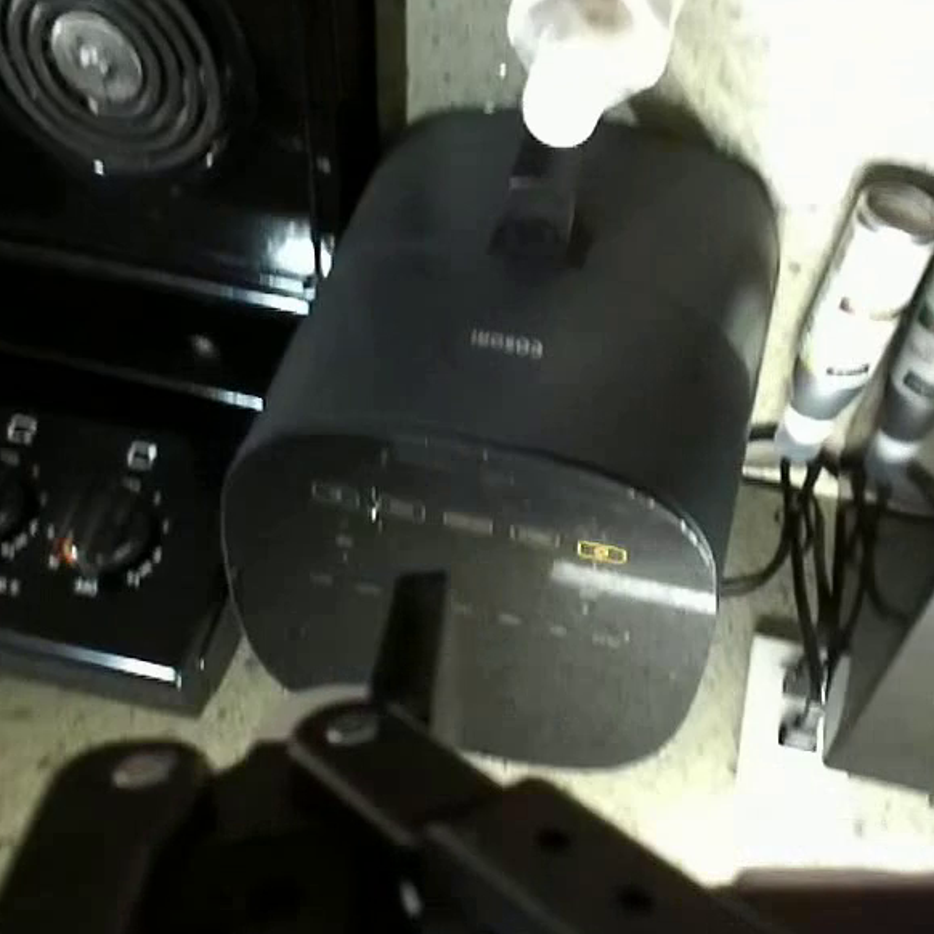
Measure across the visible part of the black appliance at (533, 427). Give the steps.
Actual size ~ 24.4 cm
Edge pixels: (273, 380), (742, 466)
Apparent size = sqrt((742 - 273)**2 + (466 - 380)**2) = 477 px
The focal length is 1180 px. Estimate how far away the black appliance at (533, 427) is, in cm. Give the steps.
Depth = focal length * actual size / apparent size = 1180 * 24.4 / 477 = 60.4 cm
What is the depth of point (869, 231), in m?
0.706
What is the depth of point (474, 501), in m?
0.563
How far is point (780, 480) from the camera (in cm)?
92.5
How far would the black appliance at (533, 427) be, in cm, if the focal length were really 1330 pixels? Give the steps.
Depth = focal length * actual size / apparent size = 1330 * 24.4 / 477 = 68.0 cm
